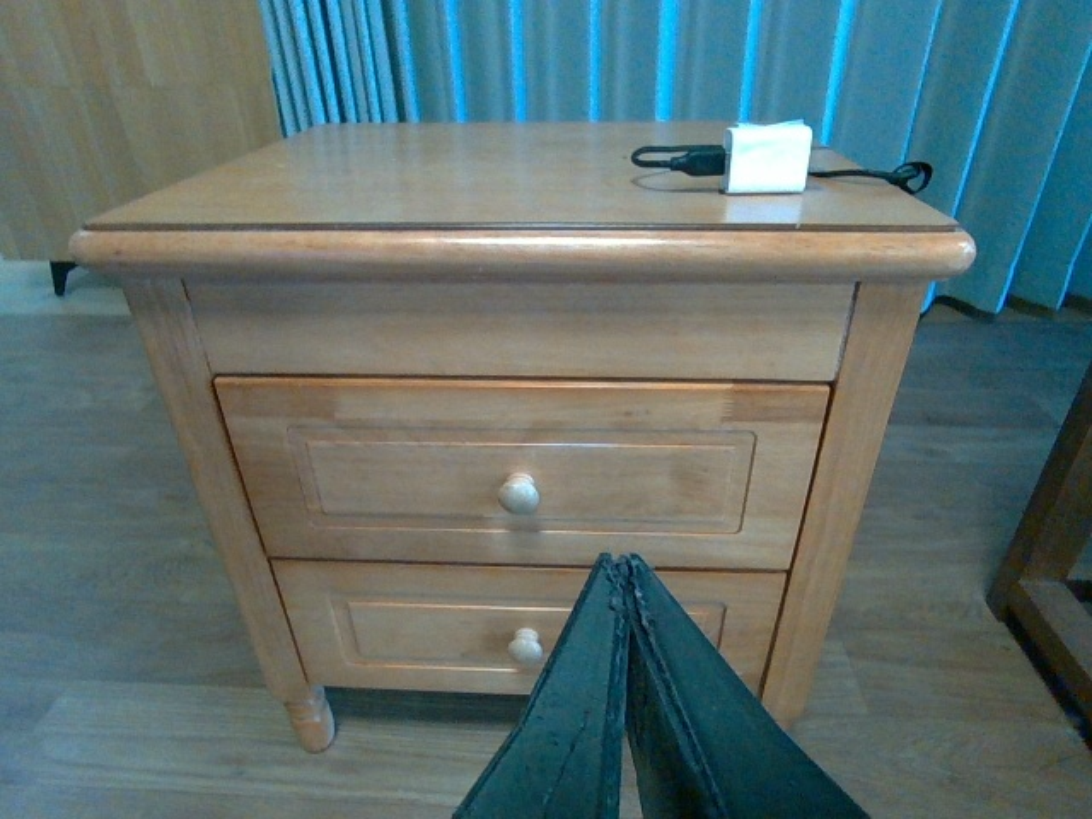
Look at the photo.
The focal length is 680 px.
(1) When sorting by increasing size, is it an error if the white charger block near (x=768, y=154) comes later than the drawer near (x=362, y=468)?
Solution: Yes
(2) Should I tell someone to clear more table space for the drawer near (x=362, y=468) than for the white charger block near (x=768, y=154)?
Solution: Yes
